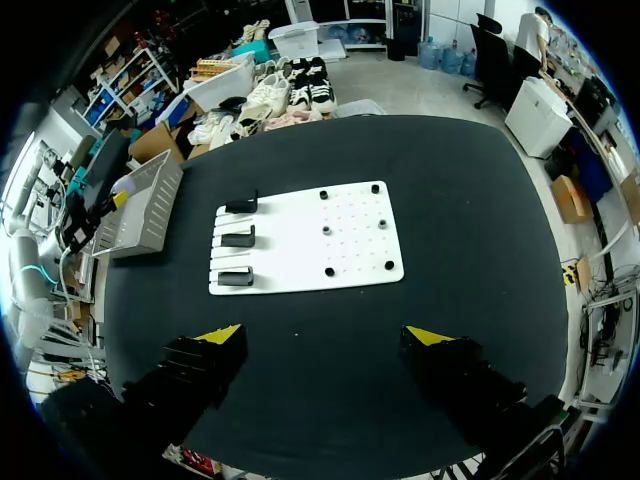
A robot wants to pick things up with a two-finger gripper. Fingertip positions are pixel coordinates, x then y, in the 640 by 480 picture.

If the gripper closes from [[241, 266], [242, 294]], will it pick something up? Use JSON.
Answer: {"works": true}

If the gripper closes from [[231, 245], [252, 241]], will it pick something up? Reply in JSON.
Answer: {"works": false, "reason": "too_narrow"}

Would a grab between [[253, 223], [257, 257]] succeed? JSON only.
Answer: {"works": true}

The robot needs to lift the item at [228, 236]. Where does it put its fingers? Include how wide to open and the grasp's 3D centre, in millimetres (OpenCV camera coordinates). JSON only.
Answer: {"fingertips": [[243, 255], [244, 230]], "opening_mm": 41, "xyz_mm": [-125, -13, 312]}

